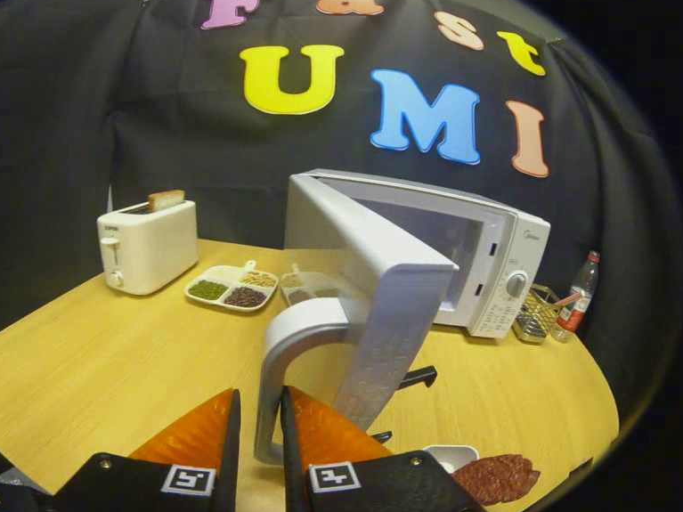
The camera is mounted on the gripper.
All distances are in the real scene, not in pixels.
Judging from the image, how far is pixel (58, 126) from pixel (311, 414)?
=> about 93.5 cm
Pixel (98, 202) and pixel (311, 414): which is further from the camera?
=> pixel (98, 202)
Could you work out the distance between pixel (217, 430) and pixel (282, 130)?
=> about 82.8 cm
